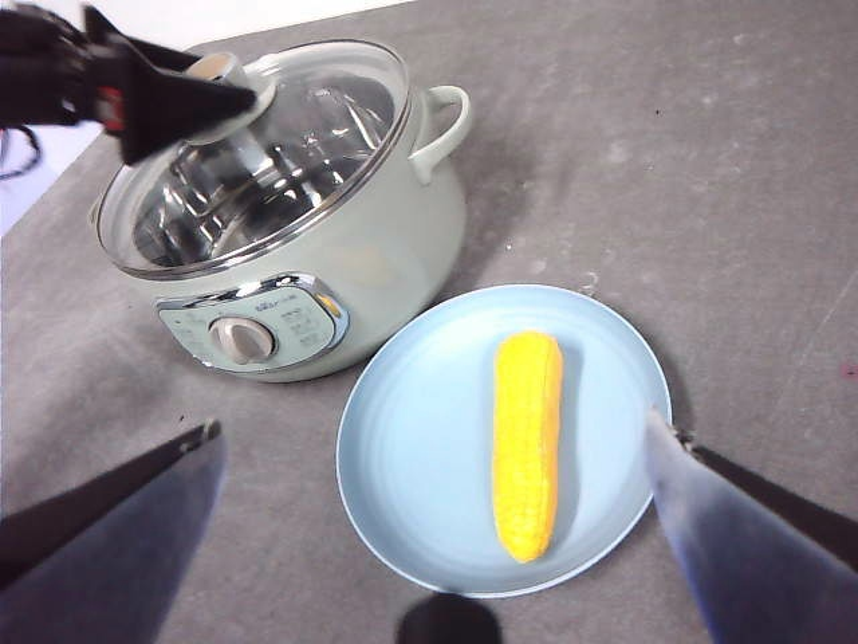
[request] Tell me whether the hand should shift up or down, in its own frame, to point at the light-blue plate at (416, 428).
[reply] down
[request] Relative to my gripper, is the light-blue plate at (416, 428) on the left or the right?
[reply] left
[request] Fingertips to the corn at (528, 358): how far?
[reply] 22.6 centimetres
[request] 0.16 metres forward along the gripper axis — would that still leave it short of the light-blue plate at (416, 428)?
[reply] yes
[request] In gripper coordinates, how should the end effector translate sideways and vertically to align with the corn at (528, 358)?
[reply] right: 5.3 centimetres, down: 7.7 centimetres
